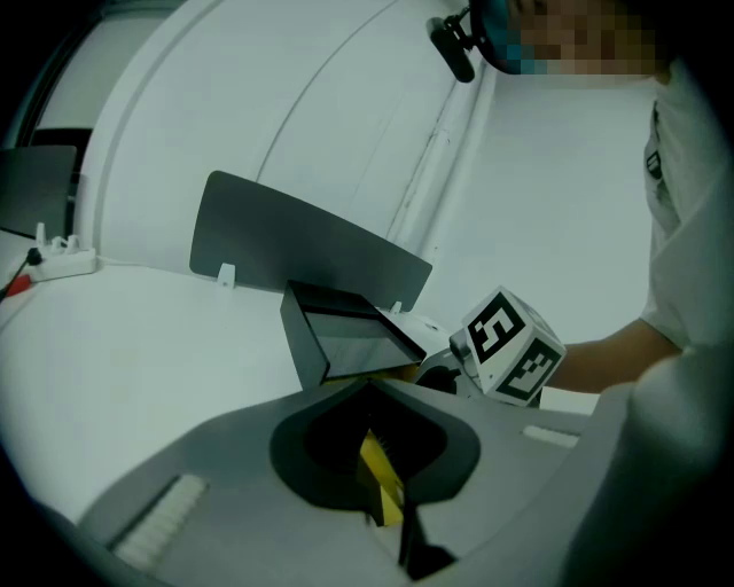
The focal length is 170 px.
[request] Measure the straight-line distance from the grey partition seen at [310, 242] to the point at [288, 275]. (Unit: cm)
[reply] 10.5
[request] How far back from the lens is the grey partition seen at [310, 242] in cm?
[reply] 42.5
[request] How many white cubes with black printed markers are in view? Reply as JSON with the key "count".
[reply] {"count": 1}
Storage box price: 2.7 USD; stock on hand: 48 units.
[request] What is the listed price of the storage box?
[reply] The storage box is listed at 2.7 USD.
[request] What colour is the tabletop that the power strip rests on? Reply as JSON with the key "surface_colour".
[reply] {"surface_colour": "white"}
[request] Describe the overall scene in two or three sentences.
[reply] A wide-angle view looks past a grey gripper towards a white tabletop with an open dark box on it and grey divider panels behind. On the right, a person in a white top reaches in near a white cube printed with black square markers. A white power strip sits on the left side of the table.
